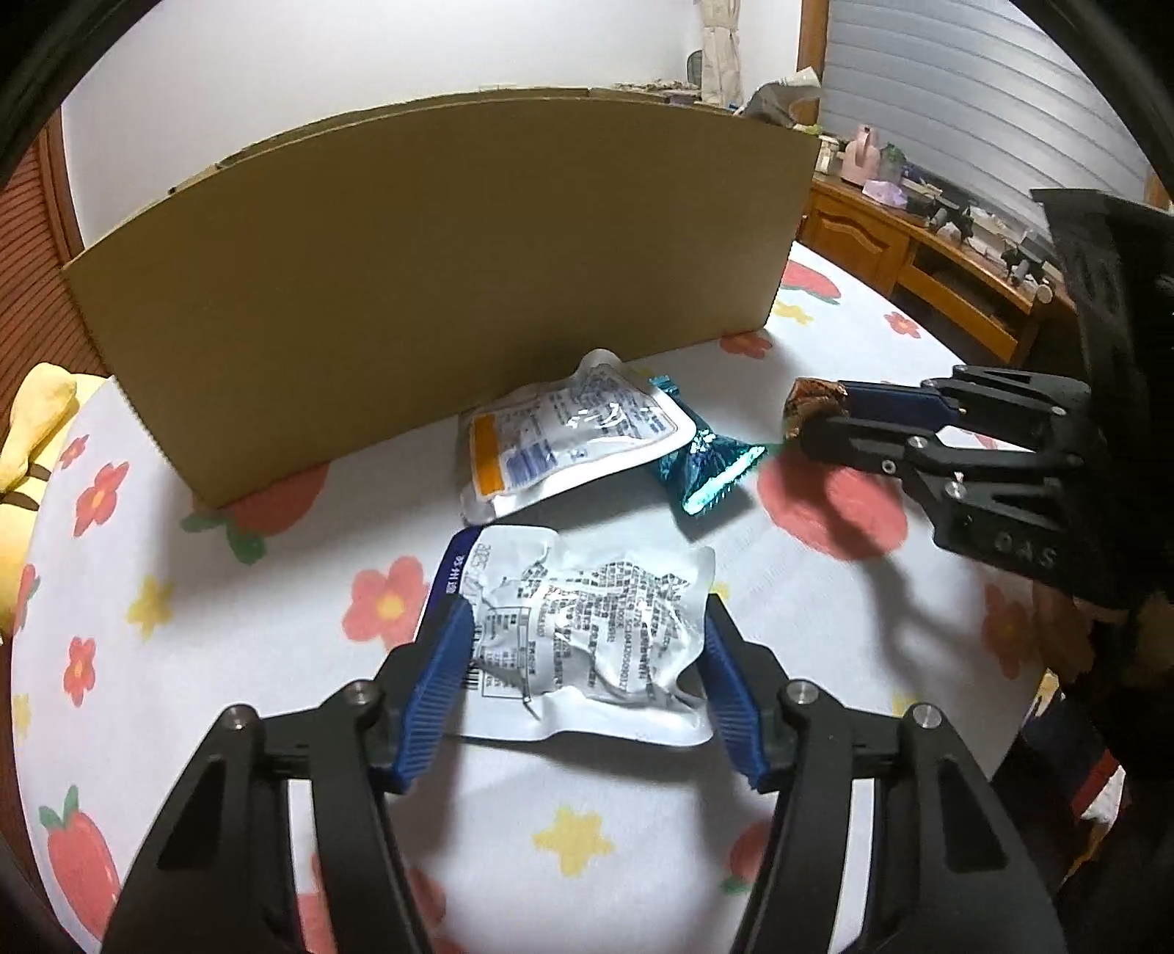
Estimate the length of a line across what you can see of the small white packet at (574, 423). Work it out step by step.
True size ≈ 7.4 cm
Edges: (469, 464), (660, 391)
Apparent size = √((660 - 469)² + (464 - 391)²) = 204 px
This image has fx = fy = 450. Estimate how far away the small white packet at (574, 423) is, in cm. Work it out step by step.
Depth = focal length · true size / apparent size = 450 · 7.4 / 204 = 16.3 cm
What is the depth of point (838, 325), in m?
0.258
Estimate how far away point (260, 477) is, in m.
0.147
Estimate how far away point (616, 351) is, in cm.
19.9
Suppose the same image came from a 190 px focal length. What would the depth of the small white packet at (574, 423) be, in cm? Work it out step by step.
Depth = focal length · true size / apparent size = 190 · 7.4 / 204 = 6.9 cm
